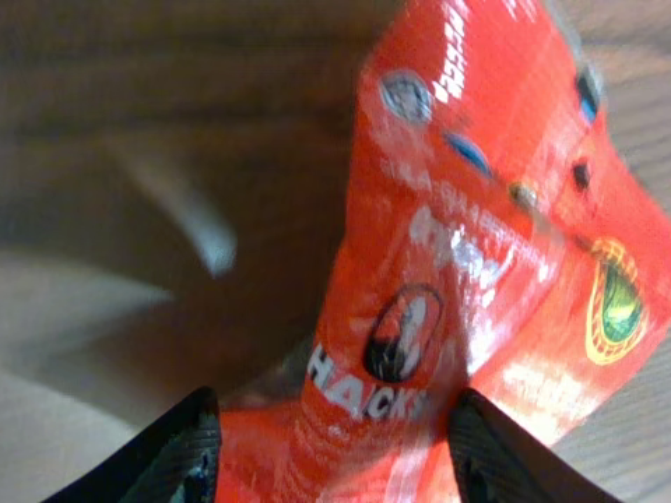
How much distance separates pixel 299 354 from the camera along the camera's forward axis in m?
0.131

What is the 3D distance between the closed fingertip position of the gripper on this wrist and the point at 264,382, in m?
0.041

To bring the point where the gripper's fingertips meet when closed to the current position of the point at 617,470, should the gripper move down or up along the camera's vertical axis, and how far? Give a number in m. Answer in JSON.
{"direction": "down", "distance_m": 0.058}

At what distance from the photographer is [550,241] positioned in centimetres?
9.3

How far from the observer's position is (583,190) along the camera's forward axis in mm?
104

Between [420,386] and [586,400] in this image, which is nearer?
[420,386]

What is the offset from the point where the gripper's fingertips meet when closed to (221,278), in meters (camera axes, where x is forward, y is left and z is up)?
(0.021, 0.027, 0.027)

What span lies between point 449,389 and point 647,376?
0.418 ft

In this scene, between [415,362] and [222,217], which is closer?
[415,362]

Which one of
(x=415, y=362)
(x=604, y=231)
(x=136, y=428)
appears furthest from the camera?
(x=136, y=428)

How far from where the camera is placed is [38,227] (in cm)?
10.1

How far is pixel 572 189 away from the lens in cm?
10.2

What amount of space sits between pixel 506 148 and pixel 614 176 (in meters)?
0.048

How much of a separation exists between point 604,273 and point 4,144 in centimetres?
13.2

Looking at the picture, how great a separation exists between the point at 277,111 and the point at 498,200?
0.053 metres

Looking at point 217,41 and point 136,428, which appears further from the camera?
point 136,428

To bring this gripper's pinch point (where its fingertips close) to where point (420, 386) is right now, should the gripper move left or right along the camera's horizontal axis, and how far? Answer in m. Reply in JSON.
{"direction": "right", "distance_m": 0.018}

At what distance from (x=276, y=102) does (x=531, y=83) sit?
2.18 inches

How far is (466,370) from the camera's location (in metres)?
0.091

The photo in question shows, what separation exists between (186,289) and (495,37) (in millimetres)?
91

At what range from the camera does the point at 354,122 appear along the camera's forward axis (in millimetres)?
109

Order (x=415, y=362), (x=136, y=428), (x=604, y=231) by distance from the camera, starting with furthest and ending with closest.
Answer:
(x=136, y=428) > (x=604, y=231) > (x=415, y=362)

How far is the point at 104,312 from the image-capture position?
112mm

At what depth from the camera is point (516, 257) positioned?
8.8 centimetres

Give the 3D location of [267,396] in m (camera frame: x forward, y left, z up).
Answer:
(0.134, 0.020, -0.043)

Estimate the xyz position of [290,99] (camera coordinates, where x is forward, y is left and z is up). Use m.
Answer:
(0.104, 0.010, 0.035)

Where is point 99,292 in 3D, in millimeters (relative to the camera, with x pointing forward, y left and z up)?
(110, 58, -10)
